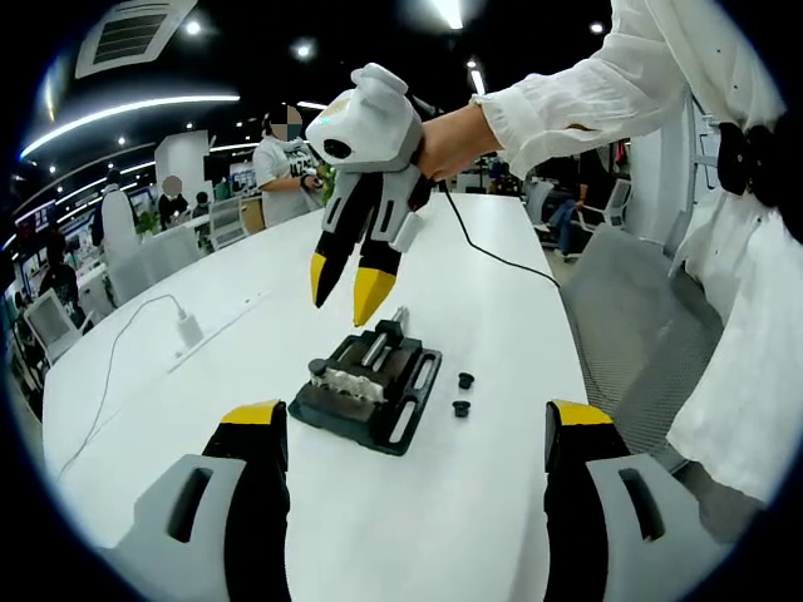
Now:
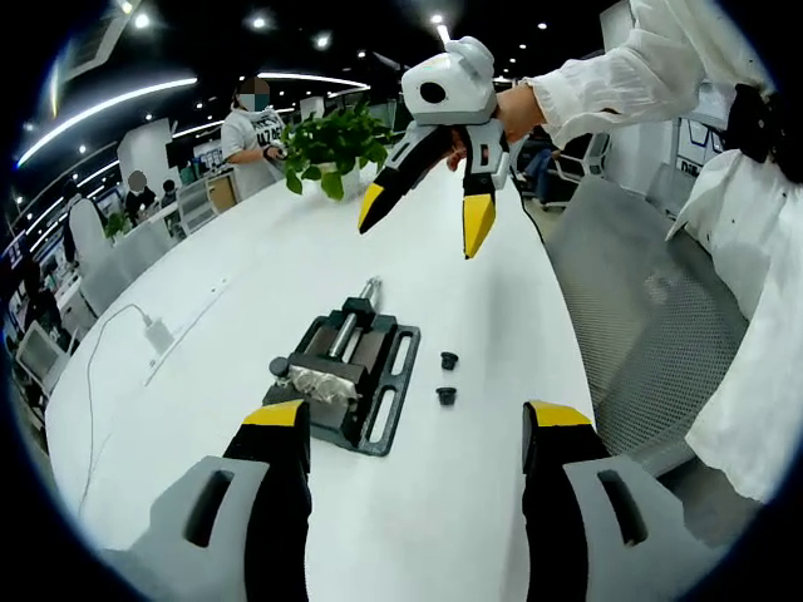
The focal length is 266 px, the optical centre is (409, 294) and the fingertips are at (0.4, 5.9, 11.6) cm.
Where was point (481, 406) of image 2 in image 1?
[495, 419]
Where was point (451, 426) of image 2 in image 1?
[465, 435]
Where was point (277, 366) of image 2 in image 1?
[315, 366]
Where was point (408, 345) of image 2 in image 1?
[430, 366]
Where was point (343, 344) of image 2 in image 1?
[374, 357]
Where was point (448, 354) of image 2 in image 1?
[465, 375]
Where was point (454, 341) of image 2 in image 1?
[472, 365]
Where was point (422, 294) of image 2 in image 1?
[444, 323]
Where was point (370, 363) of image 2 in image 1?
[397, 374]
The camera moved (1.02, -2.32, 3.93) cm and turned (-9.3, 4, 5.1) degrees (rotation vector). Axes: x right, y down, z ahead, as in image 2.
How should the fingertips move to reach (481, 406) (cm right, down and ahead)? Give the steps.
Match in image 1: (495, 419)
Lens distortion: too large to triangulate
Depth ≈ 22.6 cm
Right of the camera ≈ 6.7 cm
Down from the camera ≈ 10.5 cm
Offset = (right, down, depth) - fingertips = (6.7, 10.5, 22.6) - (0.4, 5.9, 11.6) = (6.3, 4.6, 11.0) cm
Between the fingers? no
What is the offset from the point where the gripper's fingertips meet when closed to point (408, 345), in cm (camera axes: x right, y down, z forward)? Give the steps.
Match in image 1: (430, 366)
Lens distortion: small
Corrected for the turn = (430, 366) rotated by (9.3, -4, -5.1) degrees = (415, 320)
Parallax in y = 320 - 345 = -25 px
Pixels from centre = 320 - 294 = 26 px
Depth = (focal length × move down - pixels from centre × move ahead) / parallax = (266 × (-2.32) - 26 × 3.93) / (-25) = (-617.12 - 102.18) / (-25) = -719.3 / (-25) = 28.8 cm
Right of the camera = (x - centre x) × depth / focal length = (408 - 409) × 28.8 / 266 = -0.1 cm
Down from the camera = (y - centre y) × depth / focal length = (345 - 294) × 28.8 / 266 = 5.5 cm
Offset = (right, down, depth) - fingertips = (-0.1, 5.5, 28.8) - (0.4, 5.9, 11.6) = (-0.5, -0.4, 17.2) cm
Between the fingers? no
